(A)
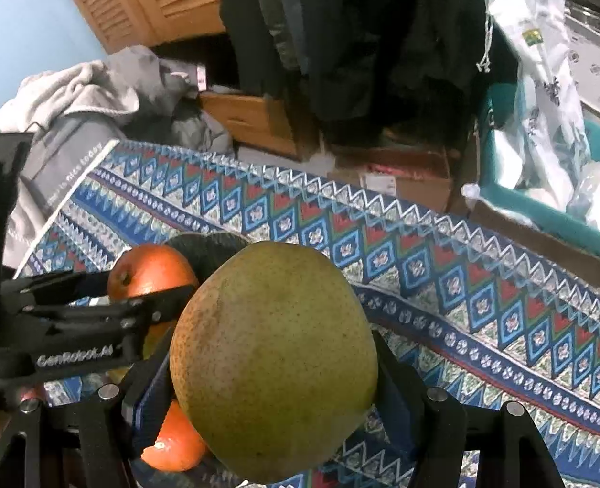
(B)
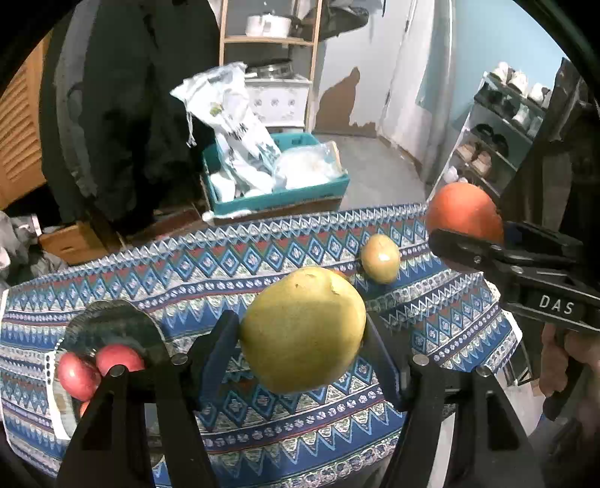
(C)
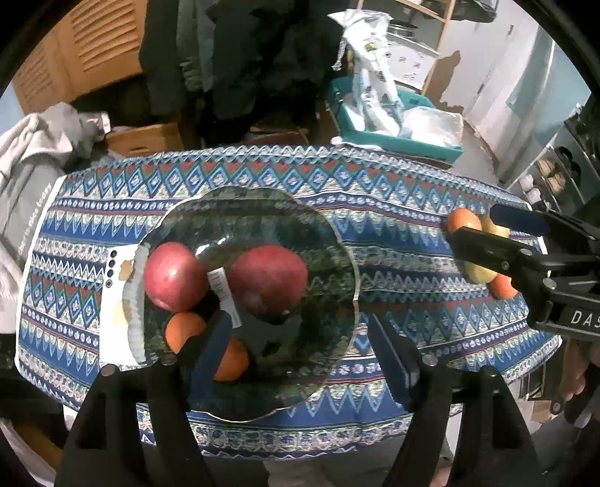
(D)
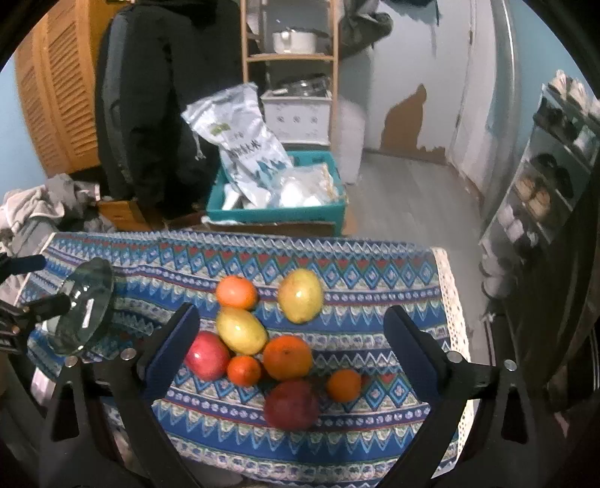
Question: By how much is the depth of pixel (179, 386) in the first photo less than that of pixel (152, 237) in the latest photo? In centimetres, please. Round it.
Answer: 39 centimeters.

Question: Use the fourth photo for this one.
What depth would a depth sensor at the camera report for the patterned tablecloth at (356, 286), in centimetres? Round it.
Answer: 39 centimeters.

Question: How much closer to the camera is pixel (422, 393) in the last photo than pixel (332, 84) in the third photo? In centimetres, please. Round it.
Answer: 41 centimeters.

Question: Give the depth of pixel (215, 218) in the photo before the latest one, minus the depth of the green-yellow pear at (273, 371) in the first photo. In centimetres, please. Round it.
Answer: 21 centimeters.

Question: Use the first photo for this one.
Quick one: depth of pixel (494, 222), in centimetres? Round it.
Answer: 34 centimeters.

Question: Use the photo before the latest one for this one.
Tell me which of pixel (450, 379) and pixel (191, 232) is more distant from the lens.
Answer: Pixel (191, 232).

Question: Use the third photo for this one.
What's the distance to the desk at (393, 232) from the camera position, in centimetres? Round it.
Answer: 29 centimeters.

